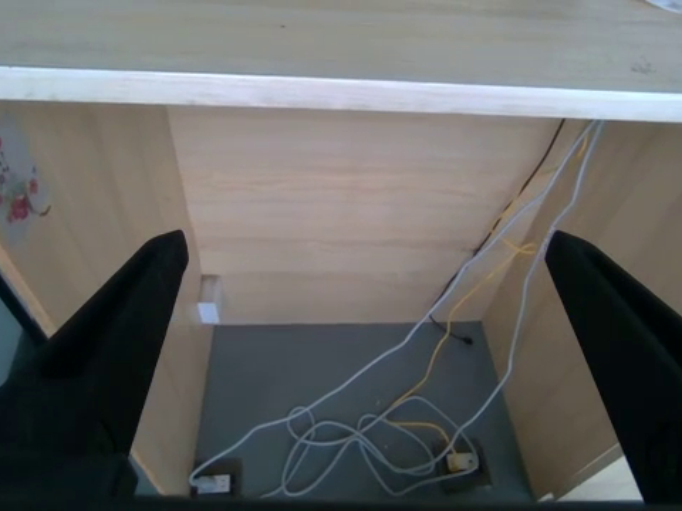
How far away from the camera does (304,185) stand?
93.9cm

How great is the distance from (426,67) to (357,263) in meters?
0.87

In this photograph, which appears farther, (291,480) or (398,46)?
(291,480)

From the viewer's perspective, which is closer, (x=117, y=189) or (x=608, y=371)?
(x=608, y=371)

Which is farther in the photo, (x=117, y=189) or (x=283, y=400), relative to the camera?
(x=283, y=400)

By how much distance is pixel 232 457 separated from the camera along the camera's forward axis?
1.06 meters

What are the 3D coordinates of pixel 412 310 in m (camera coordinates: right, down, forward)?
(0.197, 0.148, 1.271)

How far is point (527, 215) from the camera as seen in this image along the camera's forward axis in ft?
3.37

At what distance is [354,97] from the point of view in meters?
0.24

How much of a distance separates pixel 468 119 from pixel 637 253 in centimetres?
35.9

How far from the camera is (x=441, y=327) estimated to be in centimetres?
129.9

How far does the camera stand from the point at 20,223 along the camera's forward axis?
0.37 m

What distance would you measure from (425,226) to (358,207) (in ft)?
0.53

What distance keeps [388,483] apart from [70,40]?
1042mm

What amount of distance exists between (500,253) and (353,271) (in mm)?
352

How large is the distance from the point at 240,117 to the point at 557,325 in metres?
0.74

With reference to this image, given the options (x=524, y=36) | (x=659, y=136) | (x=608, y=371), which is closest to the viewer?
(x=608, y=371)

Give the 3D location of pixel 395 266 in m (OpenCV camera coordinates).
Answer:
(0.134, 0.027, 1.132)

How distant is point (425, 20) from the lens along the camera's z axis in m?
0.32

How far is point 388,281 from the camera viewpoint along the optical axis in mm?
1176

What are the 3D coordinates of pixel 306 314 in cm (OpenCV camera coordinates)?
(-8.8, 15.7, 124.9)

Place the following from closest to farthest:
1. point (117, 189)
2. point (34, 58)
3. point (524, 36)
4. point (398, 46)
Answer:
point (34, 58) < point (398, 46) < point (524, 36) < point (117, 189)

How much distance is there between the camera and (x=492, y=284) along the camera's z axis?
1.20 metres
